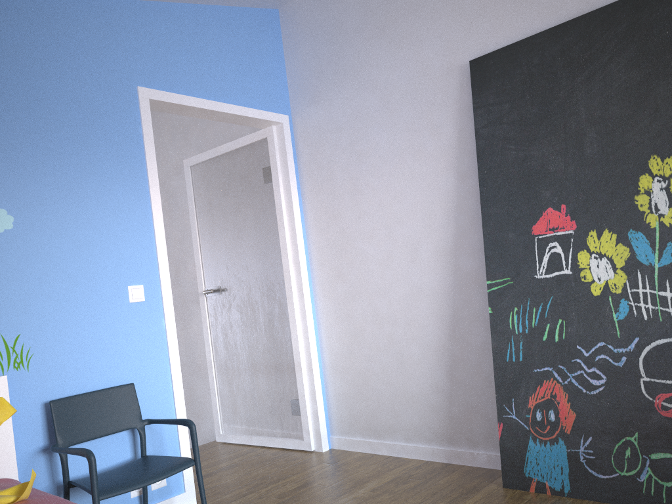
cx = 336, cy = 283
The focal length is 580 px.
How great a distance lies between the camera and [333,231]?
11.6 ft

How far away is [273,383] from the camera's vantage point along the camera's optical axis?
3.83 meters

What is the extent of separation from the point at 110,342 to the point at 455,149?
192 centimetres

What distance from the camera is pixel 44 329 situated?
8.18 feet

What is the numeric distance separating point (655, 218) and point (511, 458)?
1191 mm

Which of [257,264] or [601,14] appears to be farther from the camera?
[257,264]

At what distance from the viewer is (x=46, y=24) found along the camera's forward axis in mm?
2628

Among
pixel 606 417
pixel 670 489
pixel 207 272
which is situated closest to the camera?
pixel 670 489

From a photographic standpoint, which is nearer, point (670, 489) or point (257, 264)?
point (670, 489)

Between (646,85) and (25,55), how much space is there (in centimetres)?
260

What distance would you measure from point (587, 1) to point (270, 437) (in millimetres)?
3031

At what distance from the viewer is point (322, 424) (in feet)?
11.9

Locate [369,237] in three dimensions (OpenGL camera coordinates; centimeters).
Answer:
(19, 27, -336)

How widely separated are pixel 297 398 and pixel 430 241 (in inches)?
53.6

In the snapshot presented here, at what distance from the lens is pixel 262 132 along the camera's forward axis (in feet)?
12.2

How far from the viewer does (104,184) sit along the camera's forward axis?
275cm

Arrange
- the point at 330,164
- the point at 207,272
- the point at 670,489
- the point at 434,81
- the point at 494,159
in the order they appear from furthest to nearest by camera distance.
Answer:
the point at 207,272 → the point at 330,164 → the point at 434,81 → the point at 494,159 → the point at 670,489

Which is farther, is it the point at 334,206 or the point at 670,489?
the point at 334,206

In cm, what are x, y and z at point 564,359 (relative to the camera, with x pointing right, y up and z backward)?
(97, -32, -247)

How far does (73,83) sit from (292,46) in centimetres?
147

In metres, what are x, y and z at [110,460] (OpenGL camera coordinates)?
(-1.02, -0.80, -2.64)

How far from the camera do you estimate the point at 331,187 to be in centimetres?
353

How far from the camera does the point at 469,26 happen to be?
2.84 m
